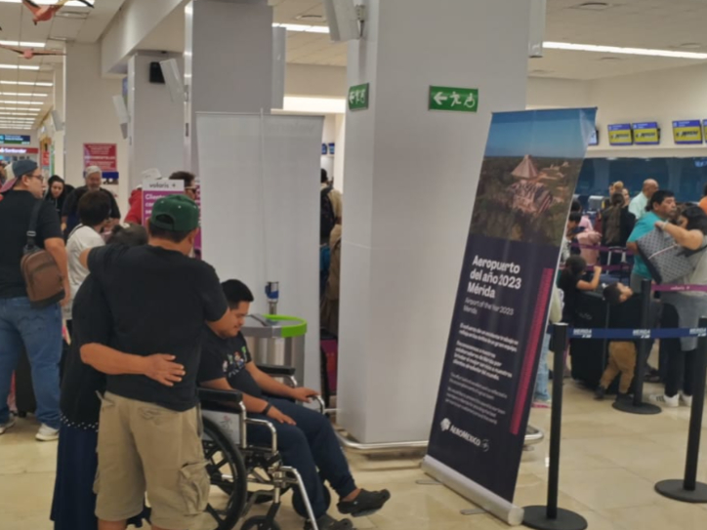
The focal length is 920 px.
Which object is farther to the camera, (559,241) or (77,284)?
(77,284)

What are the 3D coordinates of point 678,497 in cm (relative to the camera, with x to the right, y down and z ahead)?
(153, 110, 442)

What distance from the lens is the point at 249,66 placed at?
7936mm

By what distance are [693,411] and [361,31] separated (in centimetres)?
251

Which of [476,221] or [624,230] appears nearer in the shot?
[476,221]

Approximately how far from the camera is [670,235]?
21.4 feet

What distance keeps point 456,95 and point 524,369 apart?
1.56m

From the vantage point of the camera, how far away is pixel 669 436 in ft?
18.4

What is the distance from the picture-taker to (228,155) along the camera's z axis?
547 cm

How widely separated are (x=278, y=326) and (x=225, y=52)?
3.92m

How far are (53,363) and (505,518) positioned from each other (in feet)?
8.43

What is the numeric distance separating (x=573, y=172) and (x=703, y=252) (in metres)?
2.98

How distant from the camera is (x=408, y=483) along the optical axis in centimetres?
452

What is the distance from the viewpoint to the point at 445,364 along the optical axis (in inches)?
178

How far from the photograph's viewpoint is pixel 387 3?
463 cm

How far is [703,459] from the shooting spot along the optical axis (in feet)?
16.8

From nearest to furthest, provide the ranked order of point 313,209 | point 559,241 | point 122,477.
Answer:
point 122,477 < point 559,241 < point 313,209

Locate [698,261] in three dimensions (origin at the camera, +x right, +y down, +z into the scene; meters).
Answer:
(2.38, -0.03, 6.46)

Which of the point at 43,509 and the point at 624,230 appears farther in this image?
the point at 624,230

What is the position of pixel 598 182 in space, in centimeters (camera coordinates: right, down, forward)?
(508, -173, 1941)

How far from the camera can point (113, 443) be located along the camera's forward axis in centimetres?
319

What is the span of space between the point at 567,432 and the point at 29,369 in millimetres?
3288

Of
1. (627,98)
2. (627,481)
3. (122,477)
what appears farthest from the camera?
(627,98)
